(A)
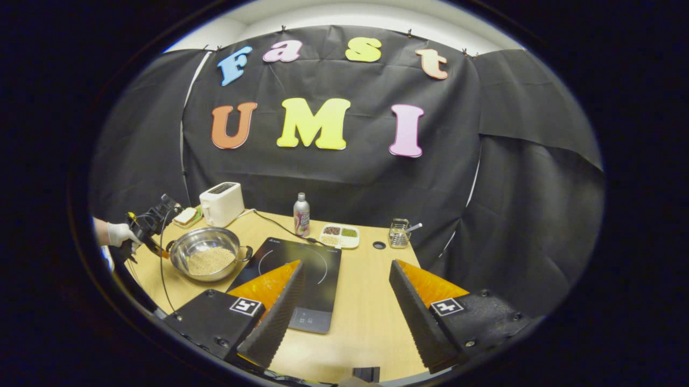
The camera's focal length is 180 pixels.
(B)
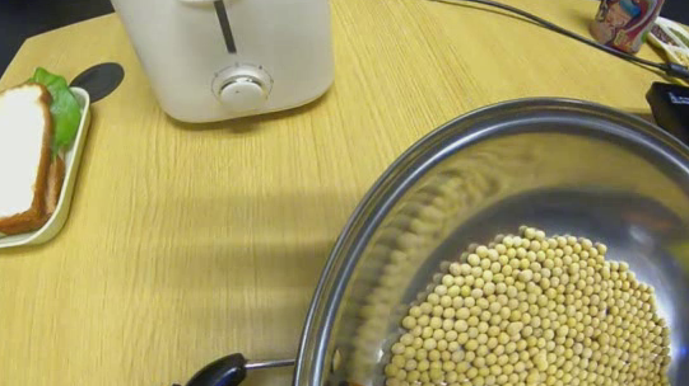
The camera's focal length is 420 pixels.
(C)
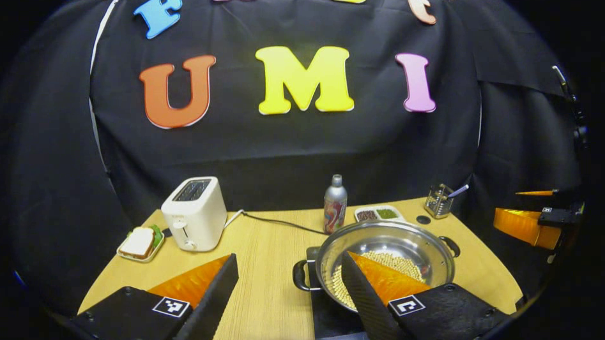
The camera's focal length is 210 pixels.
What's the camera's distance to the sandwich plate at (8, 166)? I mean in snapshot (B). around 183 mm
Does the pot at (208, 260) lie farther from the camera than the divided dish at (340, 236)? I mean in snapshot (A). nope
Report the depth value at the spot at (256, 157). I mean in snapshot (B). around 238 mm
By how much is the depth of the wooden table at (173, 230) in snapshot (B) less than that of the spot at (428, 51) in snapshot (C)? 399 mm
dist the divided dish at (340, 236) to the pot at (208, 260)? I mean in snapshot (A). around 533 mm
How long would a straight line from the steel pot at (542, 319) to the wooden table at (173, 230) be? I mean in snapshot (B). around 203 mm
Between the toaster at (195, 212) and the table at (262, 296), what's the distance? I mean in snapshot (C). around 264 mm
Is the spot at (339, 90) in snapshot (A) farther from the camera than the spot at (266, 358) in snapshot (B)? yep
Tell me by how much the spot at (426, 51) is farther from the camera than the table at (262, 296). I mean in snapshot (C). around 270 mm
